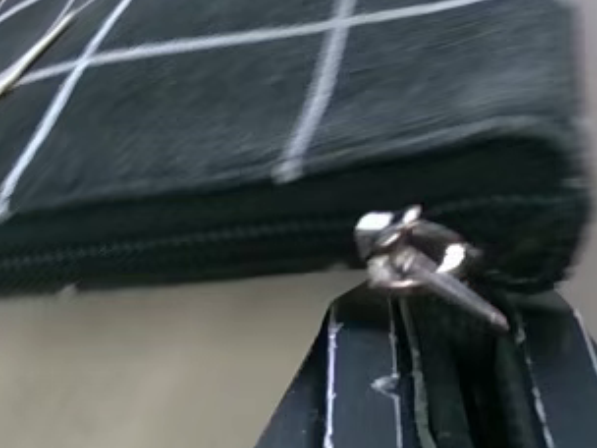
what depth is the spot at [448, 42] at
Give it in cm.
9.3 centimeters.

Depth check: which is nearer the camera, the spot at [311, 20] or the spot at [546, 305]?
The spot at [546, 305].

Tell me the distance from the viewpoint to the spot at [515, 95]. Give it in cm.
7.8 centimeters.

